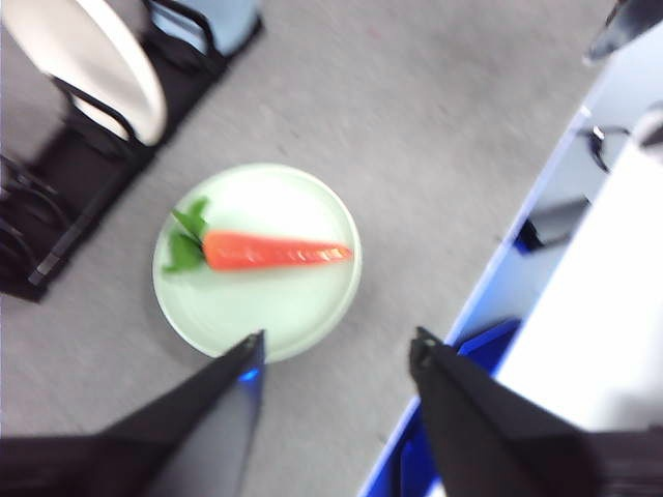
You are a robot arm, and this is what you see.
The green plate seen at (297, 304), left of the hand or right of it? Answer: left
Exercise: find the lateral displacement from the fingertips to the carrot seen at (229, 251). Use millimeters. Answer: 106 to the left
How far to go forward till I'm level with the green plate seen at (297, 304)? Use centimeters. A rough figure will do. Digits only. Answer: 30
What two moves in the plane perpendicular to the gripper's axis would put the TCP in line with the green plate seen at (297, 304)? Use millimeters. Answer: 41 to the left; 142 down
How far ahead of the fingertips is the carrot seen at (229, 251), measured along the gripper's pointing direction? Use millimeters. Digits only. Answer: 309
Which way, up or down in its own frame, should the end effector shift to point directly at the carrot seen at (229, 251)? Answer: down
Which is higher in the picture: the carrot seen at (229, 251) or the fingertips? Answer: the carrot seen at (229, 251)
